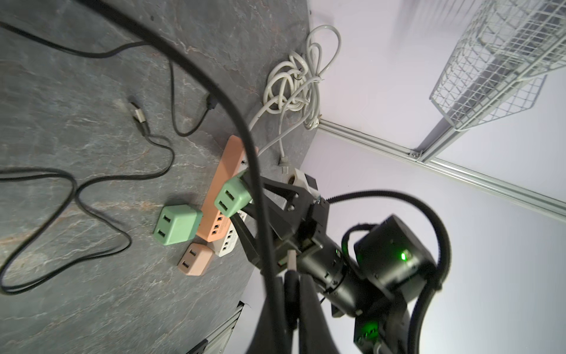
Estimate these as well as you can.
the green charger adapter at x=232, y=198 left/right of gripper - Left.
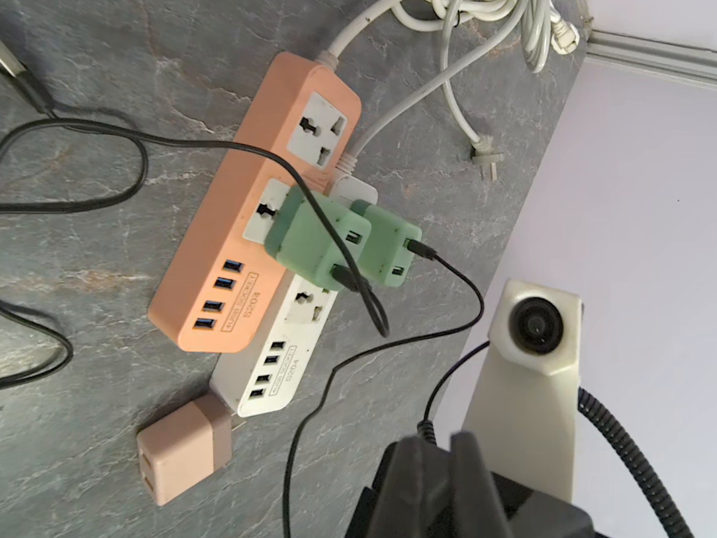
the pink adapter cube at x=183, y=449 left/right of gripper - Left.
